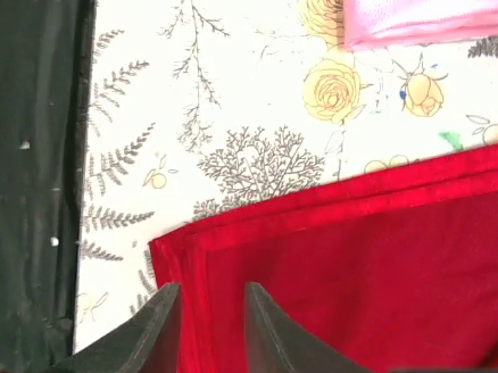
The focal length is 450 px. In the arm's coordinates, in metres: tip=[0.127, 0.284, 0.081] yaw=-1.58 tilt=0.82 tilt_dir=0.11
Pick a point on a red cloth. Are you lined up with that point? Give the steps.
Red cloth: pixel (438, 262)
Where the gripper would land if lowered straight down: (229, 267)
Offset right in the image ≈ 0.095 m
Offset up in the image ≈ 0.005 m
Image right, in the arm's axes = (cos(yaw), sin(yaw)) = (cos(-1.58), sin(-1.58)) = (-0.009, -1.000)
Image up, in the arm's axes = (-sin(yaw), cos(yaw)) = (1.000, -0.009)
Move = offset right * image right + offset up * image up = 0.095 * (-0.009, -1.000) + 0.005 * (1.000, -0.009) = (0.004, -0.095) m
Goal = tip + move = (0.127, 0.284) + (0.004, -0.095) = (0.131, 0.189) m
Distance to move = sqrt(0.004^2 + (-0.095)^2) = 0.095 m
Lined up (within 0.02 m)? 0.095 >= 0.02, so no
